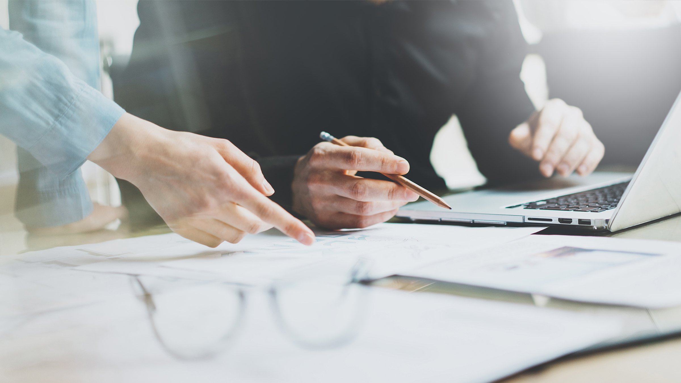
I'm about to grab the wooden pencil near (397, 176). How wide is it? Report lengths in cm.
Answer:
~0.6 centimetres.
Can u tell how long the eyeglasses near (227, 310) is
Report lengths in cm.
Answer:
~12.2 centimetres.
